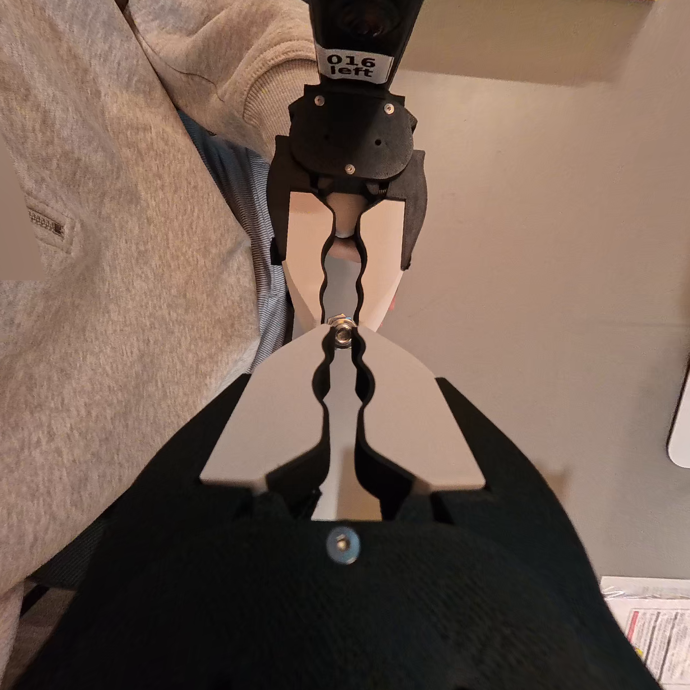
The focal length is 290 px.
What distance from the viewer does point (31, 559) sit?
161mm

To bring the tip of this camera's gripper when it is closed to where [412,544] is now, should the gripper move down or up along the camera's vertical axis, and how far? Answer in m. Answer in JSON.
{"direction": "down", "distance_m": 0.042}

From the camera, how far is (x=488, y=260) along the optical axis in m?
0.329

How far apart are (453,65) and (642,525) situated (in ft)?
1.979

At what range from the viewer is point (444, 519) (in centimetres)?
6.0

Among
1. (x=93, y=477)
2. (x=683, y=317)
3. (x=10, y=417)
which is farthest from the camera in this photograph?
(x=683, y=317)

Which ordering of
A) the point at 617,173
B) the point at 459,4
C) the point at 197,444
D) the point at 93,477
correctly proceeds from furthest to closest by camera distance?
the point at 617,173 → the point at 459,4 → the point at 93,477 → the point at 197,444

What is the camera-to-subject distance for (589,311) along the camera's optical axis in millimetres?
340

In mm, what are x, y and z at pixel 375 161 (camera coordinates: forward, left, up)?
(169, -17, 107)

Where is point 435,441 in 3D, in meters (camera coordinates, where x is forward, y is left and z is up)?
(0.074, -0.023, -0.025)

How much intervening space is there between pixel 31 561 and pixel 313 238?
24.2cm

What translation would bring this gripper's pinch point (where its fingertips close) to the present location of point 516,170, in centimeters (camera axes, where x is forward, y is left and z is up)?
(17.0, -18.8, 18.4)

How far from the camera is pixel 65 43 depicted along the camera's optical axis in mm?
195

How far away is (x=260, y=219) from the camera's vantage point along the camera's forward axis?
0.377 metres

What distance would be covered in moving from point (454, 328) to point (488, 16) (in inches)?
12.51

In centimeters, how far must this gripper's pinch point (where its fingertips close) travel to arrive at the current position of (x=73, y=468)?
19.8

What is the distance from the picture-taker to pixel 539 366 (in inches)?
13.72

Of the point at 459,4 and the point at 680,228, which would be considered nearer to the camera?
the point at 459,4

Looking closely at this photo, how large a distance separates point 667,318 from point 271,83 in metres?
0.488

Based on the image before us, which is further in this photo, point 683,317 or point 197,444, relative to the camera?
point 683,317

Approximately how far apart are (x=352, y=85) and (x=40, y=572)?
1.857 feet

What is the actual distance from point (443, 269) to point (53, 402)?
357mm

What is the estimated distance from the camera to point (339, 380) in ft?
1.136

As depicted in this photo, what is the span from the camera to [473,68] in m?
0.300

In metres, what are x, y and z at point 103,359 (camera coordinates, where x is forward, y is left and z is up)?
(0.223, 0.186, -0.011)

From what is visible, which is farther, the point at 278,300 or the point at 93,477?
the point at 278,300

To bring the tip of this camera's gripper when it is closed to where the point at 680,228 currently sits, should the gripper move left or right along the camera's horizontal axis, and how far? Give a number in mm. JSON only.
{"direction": "right", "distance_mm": 381}
